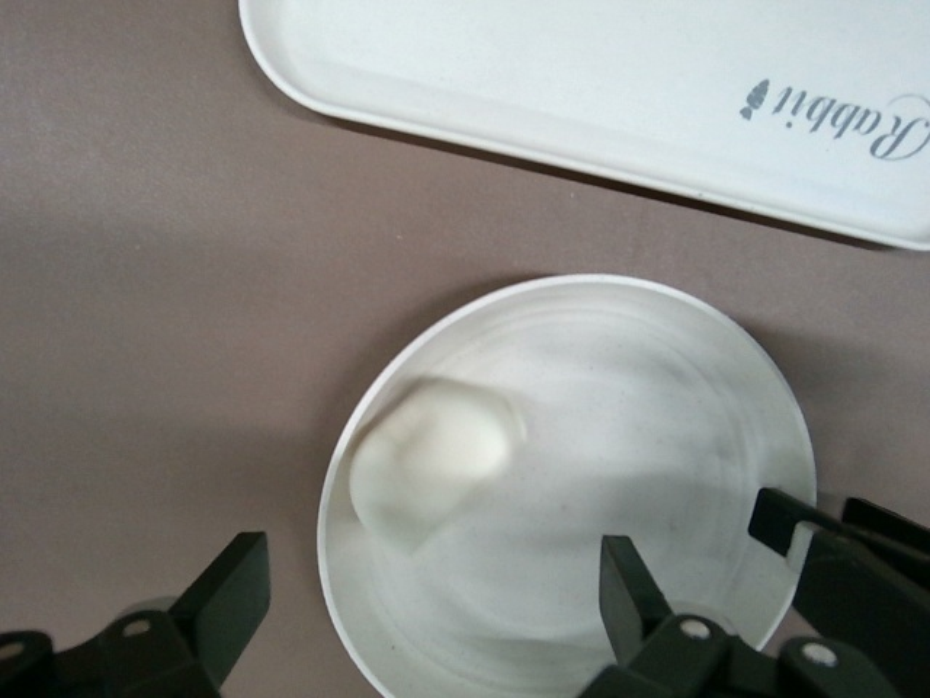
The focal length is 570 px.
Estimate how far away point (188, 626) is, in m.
0.11
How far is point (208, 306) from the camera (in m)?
0.21
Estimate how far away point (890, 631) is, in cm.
15.6
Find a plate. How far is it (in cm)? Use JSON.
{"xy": [660, 415], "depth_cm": 23.6}
